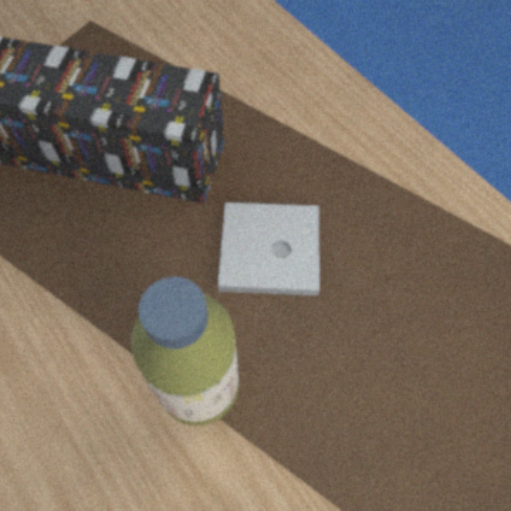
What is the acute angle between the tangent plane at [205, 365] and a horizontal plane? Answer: 63 degrees
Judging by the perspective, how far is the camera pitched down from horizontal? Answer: 62 degrees
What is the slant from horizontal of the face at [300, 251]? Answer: 0 degrees
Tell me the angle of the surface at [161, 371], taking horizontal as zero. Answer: 63 degrees
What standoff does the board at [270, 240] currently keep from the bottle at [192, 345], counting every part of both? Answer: 42 mm
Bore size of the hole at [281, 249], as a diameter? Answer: 15 mm
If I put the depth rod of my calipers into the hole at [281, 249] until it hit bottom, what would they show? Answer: 6 mm
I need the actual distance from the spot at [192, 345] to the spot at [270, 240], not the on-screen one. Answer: 162 mm
